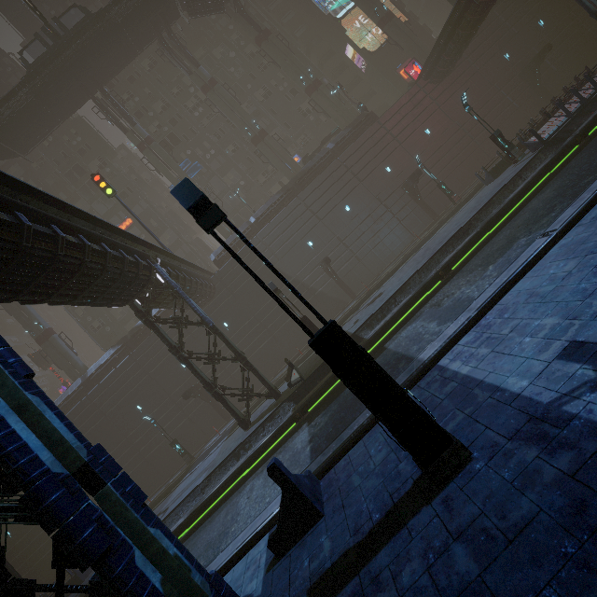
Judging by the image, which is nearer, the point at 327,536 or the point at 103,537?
the point at 103,537

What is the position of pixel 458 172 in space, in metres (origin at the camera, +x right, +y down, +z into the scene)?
(17.22, -13.60, 32.12)

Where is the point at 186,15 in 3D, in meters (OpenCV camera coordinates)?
(-16.76, -42.21, 44.50)

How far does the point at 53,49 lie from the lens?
99.1 feet

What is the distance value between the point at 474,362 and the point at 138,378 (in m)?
32.8

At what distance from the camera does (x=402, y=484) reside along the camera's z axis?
442cm

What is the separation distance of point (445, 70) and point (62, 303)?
127 ft

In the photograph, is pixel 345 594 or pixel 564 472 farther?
pixel 345 594

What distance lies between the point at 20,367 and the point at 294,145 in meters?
46.3

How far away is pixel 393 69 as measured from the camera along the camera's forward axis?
4312 centimetres

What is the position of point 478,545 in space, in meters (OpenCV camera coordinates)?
(1.78, 2.45, 2.97)

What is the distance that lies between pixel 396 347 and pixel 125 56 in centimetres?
4447

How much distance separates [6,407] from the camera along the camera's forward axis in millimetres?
4516

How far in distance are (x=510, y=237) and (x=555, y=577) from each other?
13.5 metres

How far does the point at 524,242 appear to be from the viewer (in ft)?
36.8

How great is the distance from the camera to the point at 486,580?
268 cm

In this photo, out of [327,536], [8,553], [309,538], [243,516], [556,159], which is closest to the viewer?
[327,536]

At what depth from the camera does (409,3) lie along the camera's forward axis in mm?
62000

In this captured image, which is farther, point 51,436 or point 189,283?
point 189,283

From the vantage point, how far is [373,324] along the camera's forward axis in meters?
16.3

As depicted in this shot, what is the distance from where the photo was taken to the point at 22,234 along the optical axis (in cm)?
912

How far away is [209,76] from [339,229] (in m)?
25.8

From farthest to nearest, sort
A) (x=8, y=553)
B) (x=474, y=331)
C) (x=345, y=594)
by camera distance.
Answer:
(x=8, y=553) > (x=474, y=331) > (x=345, y=594)
